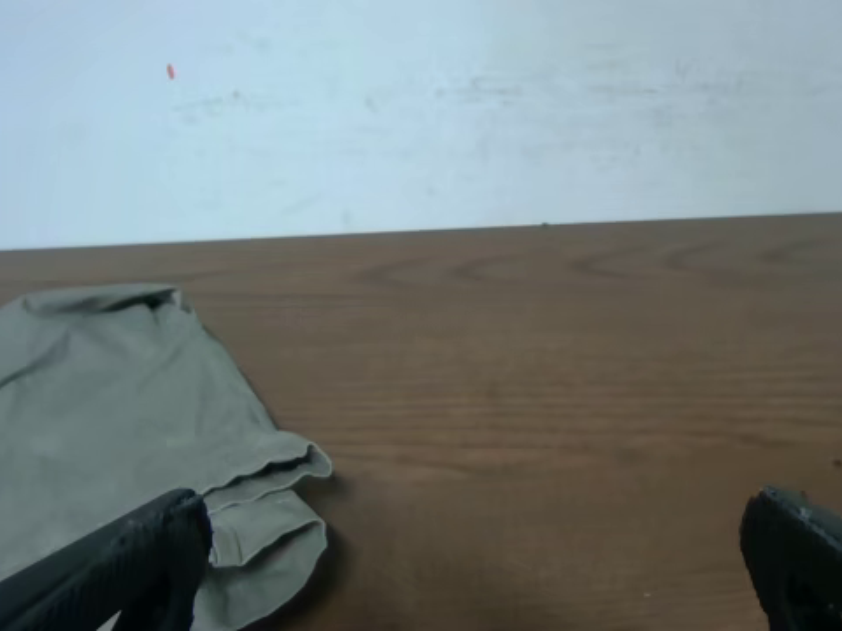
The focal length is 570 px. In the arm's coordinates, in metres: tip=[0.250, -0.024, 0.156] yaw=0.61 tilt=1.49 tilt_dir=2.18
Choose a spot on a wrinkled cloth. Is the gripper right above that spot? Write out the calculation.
Wrinkled cloth: at (92, 411)
Spot straight below the gripper: below the picture
Offset right in the picture ≈ -0.188 m
Offset up in the picture ≈ 0.148 m
Picture right, in the arm's axes = (cos(yaw), sin(yaw)) = (cos(0.61), sin(0.61)) = (0.820, 0.573)
Picture up, in the arm's axes = (-sin(yaw), cos(yaw)) = (-0.573, 0.820)
Move = offset right · picture right + offset up · picture up = -0.188 · (0.820, 0.573) + 0.148 · (-0.573, 0.820) = (-0.239, 0.014) m
Target = tip + move = (0.250, -0.024) + (-0.239, 0.014) = (0.011, -0.010) m
Distance to move = √((-0.239)² + 0.014²) = 0.239 m
Lined up (within 0.02 m)? 0.239 ≥ 0.02, so no
